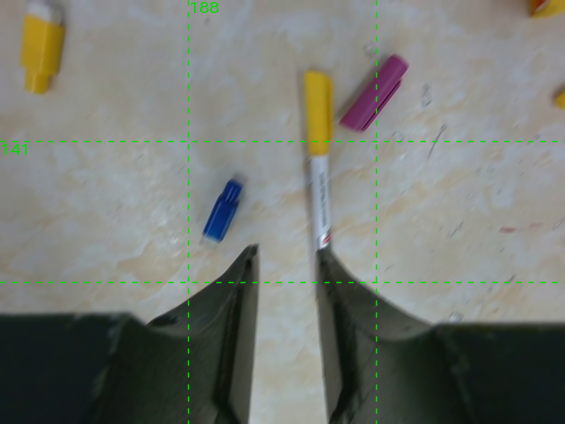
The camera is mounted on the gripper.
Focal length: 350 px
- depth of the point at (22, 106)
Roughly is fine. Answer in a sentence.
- The distance between the camera and the point at (22, 106) comes out to 183 mm.
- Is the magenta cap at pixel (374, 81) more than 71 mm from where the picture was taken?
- yes
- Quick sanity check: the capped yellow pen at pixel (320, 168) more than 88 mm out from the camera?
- yes
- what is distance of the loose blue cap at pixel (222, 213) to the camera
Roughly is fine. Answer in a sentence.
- The picture puts the loose blue cap at pixel (222, 213) at a depth of 190 mm.
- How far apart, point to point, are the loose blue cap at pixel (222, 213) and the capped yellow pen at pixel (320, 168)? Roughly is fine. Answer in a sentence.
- In the real scene, the loose blue cap at pixel (222, 213) and the capped yellow pen at pixel (320, 168) are separated by 59 mm, point to point.
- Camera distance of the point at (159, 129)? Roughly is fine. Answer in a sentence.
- The distance between the lens and the point at (159, 129) is 187 mm.
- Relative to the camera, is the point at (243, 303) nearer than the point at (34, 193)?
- yes
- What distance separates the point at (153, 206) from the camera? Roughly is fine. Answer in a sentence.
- The point at (153, 206) is at a depth of 202 mm.
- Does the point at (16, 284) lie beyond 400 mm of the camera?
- no
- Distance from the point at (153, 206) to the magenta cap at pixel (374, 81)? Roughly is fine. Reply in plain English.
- Straight-line distance, the magenta cap at pixel (374, 81) to the point at (153, 206): 140 mm.
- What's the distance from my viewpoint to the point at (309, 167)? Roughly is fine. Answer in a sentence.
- The distance between the lens and the point at (309, 167) is 194 mm.
